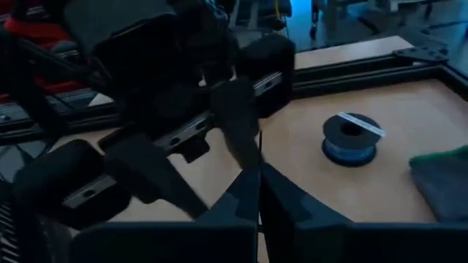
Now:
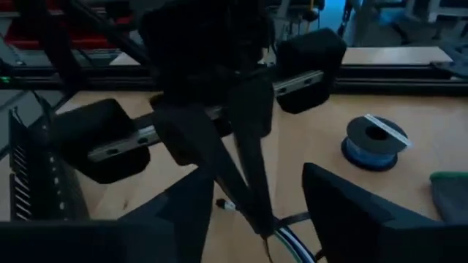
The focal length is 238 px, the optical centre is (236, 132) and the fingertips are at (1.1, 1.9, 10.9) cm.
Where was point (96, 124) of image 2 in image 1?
[65, 167]
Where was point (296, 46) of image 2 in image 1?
[249, 54]
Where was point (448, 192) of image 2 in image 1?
[427, 174]
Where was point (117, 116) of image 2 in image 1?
[86, 156]
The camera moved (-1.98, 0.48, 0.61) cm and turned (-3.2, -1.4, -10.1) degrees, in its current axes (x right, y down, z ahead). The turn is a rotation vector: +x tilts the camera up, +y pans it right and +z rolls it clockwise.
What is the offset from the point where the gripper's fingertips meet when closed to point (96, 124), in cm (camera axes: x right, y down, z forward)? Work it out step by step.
Match in image 1: (65, 167)
Lens distortion: small, but the shift is too small to rely on once the turn is undone
Depth ≈ 13.6 cm
Right of the camera = (x - centre x) × depth / focal length = (96 - 236) × 13.6 / 238 = -8.0 cm
Down from the camera = (y - centre y) × depth / focal length = (124 - 132) × 13.6 / 238 = -0.5 cm
Offset = (right, down, depth) - fingertips = (-8.0, -0.5, 13.6) - (1.1, 1.9, 10.9) = (-9.1, -2.4, 2.7) cm
Between the fingers? no
